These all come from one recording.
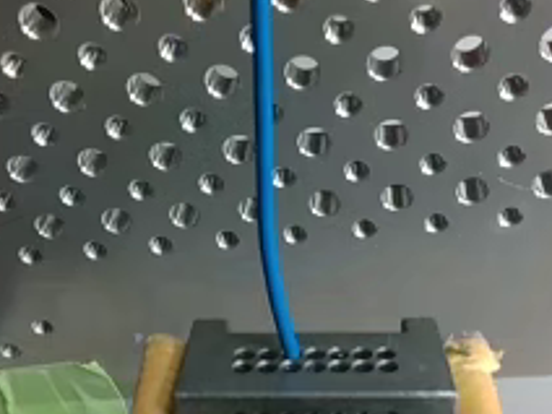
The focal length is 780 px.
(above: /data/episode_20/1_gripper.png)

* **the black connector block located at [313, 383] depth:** 109 mm.
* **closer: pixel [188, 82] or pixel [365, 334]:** Pixel [365, 334].
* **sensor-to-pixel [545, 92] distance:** 189 mm.
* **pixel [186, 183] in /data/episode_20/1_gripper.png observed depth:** 216 mm.
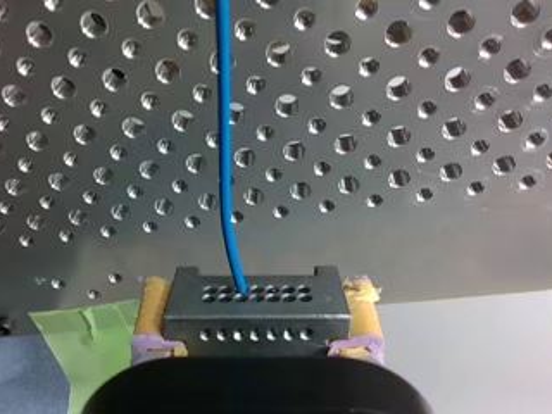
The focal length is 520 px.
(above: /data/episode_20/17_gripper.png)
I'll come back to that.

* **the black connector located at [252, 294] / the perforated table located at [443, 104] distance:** 116 mm.
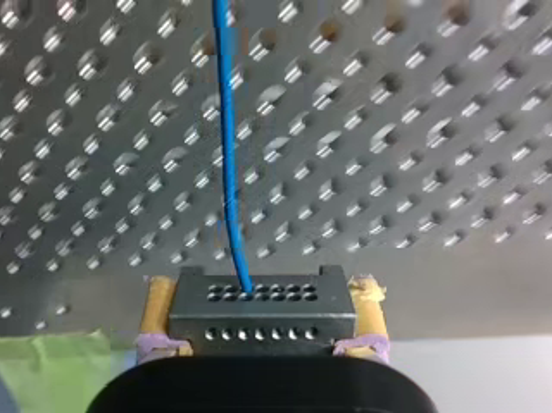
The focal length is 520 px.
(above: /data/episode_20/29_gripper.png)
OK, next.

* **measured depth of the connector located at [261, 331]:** 108 mm.
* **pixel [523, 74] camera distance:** 178 mm.
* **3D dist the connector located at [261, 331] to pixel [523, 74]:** 130 mm.
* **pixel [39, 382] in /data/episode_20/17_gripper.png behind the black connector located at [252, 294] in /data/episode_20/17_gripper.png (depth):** 217 mm.
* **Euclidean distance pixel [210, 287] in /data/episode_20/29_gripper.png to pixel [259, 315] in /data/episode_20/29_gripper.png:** 16 mm.
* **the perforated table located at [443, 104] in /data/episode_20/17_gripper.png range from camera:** 193 mm.
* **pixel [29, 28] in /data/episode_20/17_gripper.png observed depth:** 174 mm.
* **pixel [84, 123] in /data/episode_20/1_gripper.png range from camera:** 207 mm.
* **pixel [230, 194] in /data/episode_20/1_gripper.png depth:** 217 mm.
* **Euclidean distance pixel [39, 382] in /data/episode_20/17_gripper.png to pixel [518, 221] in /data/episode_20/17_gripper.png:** 300 mm.
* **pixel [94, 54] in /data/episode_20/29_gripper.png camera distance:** 177 mm.
